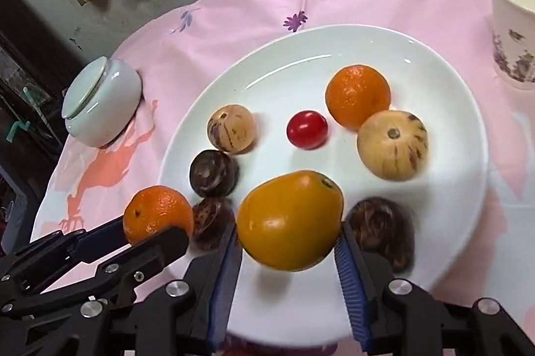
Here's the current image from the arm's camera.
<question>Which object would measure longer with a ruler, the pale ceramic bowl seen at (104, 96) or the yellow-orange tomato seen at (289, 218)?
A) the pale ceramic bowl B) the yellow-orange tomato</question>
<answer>A) the pale ceramic bowl</answer>
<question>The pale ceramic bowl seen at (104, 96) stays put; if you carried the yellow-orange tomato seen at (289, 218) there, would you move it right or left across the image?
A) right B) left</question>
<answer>B) left</answer>
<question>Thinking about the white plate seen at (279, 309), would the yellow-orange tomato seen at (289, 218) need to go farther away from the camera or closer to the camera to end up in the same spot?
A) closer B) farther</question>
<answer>B) farther</answer>
